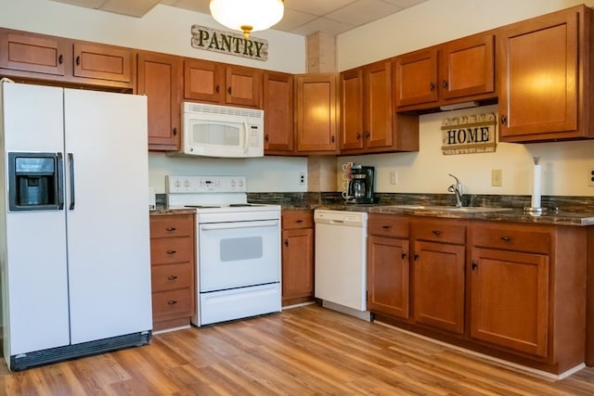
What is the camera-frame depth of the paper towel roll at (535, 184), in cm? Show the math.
Opposite edges: (536, 164), (535, 210)
Real span parallel to the image plane ≈ 28.1 cm
Span in the image = √((536 − 535)² + (210 − 164)²) = 46 px
Focal length ≈ 480 px
Depth = focal length × real span / span in the image = 480 × 28.1 / 46 = 293.2 cm
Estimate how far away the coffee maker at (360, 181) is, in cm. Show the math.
Opposite edges: (360, 165), (360, 203)
Real span parallel to the image plane ≈ 33.9 cm
Span in the image = 203 − 165 = 38 px
Depth = focal length × real span / span in the image = 480 × 33.9 / 38 = 428.2 cm
